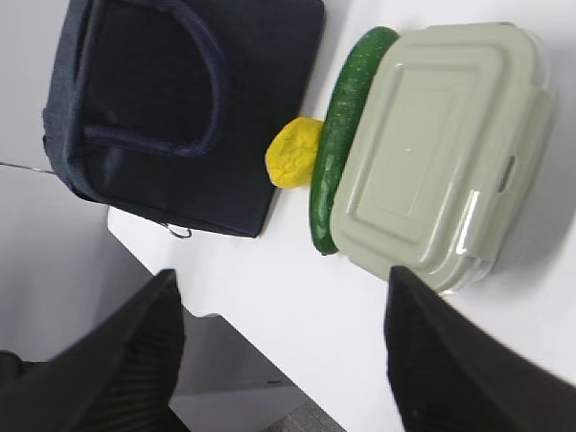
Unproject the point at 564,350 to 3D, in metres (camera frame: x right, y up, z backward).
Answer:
(0.137, -0.066, -0.238)

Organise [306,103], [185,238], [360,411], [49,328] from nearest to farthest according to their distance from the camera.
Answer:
1. [360,411]
2. [306,103]
3. [185,238]
4. [49,328]

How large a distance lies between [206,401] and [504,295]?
104.5 cm

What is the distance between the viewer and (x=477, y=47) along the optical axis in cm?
23.7

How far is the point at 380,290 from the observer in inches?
13.18

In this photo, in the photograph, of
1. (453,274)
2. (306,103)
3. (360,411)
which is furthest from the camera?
(306,103)

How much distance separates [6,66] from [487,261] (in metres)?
0.760

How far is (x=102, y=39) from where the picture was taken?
0.331 m

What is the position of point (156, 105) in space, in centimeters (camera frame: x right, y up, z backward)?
(-10.1, 8.5, -35.8)

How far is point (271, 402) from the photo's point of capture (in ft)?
4.422

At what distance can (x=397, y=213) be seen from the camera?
260 mm

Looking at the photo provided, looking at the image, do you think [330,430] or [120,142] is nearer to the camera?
[120,142]

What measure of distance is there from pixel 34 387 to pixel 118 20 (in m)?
0.321

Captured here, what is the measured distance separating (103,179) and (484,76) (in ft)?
0.912

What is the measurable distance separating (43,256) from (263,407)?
79.4cm

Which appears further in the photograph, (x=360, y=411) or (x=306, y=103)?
(x=306, y=103)

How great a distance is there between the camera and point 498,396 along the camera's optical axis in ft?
0.222

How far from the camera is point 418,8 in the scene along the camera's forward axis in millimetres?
343

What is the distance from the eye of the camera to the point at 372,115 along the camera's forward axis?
28.6 cm

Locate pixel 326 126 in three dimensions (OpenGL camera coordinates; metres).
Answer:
(0.029, 0.067, -0.349)

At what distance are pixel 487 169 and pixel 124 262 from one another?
81.4 centimetres

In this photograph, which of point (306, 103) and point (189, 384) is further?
point (189, 384)

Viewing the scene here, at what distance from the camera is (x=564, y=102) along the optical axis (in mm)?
257
